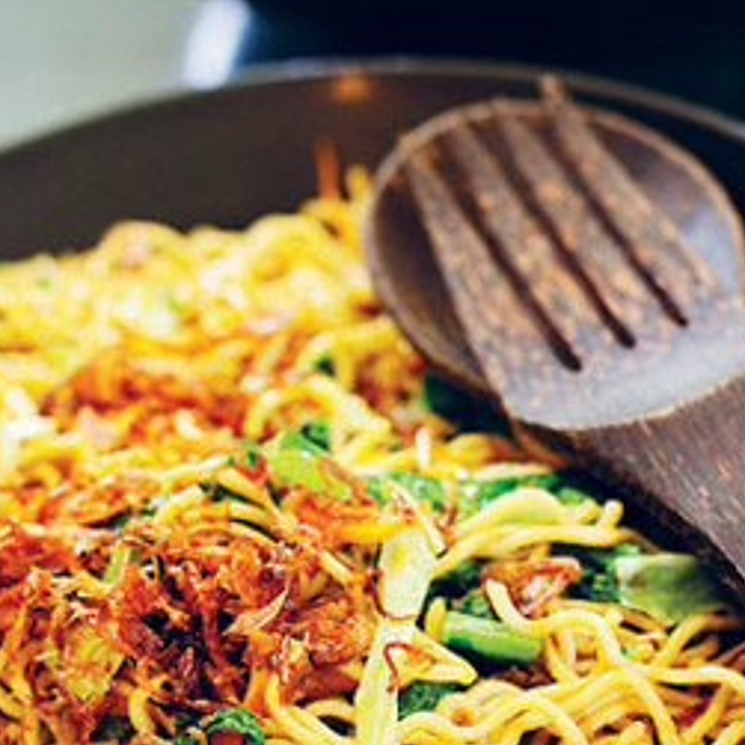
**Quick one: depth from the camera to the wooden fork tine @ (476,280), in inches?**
22.7 inches

